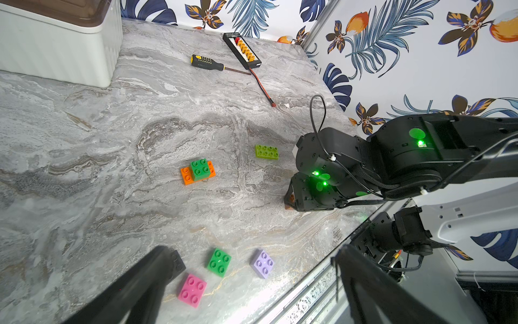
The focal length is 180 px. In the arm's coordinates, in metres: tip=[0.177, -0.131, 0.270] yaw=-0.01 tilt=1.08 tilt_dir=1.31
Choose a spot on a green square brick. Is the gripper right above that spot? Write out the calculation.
Green square brick: at (220, 260)
Spot straight below the gripper: (187, 268)
Error right in the image ≈ 0.049 m
Error up in the image ≈ 0.011 m
Image right, in the arm's axes = (cos(yaw), sin(yaw)) = (cos(-0.01), sin(-0.01)) = (1.000, -0.010)
Image up, in the arm's axes = (-sin(yaw), cos(yaw)) = (0.010, 1.000)
Move = error right * image right + error up * image up = 0.049 * (1.000, -0.010) + 0.011 * (0.010, 1.000) = (0.049, 0.011) m
Target = tip + move = (0.177, -0.131) + (0.049, 0.011) = (0.226, -0.120) m
Length of the move = sqrt(0.049^2 + 0.011^2) = 0.050 m
Lined up (within 0.02 m)? 0.050 >= 0.02, so no
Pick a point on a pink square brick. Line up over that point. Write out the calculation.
Pink square brick: at (195, 286)
Spot straight below the gripper: (187, 268)
Error right in the image ≈ 0.013 m
Error up in the image ≈ -0.022 m
Image right, in the arm's axes = (cos(yaw), sin(yaw)) = (cos(-0.01), sin(-0.01)) = (1.000, -0.010)
Image up, in the arm's axes = (-sin(yaw), cos(yaw)) = (0.010, 1.000)
Move = error right * image right + error up * image up = 0.013 * (1.000, -0.010) + (-0.022) * (0.010, 1.000) = (0.013, -0.022) m
Target = tip + move = (0.177, -0.131) + (0.013, -0.022) = (0.190, -0.153) m
Length of the move = sqrt(0.013^2 + (-0.022)^2) = 0.026 m
Lined up before moving (within 0.02 m)? 0.026 >= 0.02, so no
